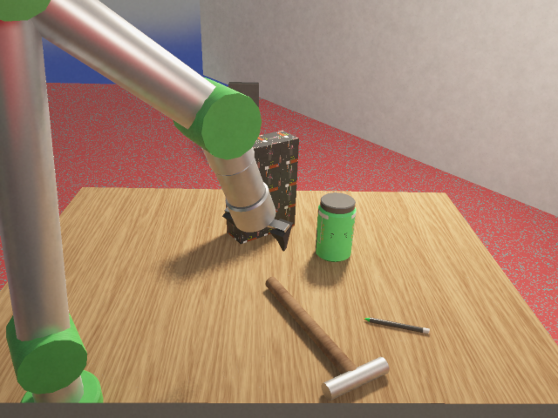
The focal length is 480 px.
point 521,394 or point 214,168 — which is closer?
point 214,168

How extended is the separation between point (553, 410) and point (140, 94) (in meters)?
0.460

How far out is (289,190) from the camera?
109.8 centimetres

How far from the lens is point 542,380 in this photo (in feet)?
2.466

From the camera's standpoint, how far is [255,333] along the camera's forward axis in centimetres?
82.8

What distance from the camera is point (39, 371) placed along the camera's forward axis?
1.885ft

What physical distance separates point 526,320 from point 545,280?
1.539 metres

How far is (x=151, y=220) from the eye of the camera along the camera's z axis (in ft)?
3.806

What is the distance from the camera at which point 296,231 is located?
1.135 m

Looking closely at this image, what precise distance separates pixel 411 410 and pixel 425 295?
0.699m

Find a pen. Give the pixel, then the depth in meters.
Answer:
[398,325], 0.845 meters

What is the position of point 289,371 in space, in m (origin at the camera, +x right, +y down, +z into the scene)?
(0.016, 0.258, 0.755)

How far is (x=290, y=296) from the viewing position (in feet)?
2.888

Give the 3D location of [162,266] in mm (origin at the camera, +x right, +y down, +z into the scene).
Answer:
(-244, 120, 996)

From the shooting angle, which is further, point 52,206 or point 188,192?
point 188,192

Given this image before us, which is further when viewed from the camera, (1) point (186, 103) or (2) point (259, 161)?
(2) point (259, 161)

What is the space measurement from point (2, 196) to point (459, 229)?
993 mm

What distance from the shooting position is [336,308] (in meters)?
0.891

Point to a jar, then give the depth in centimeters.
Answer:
[335, 226], 97.7 centimeters

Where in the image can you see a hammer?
(329,348)
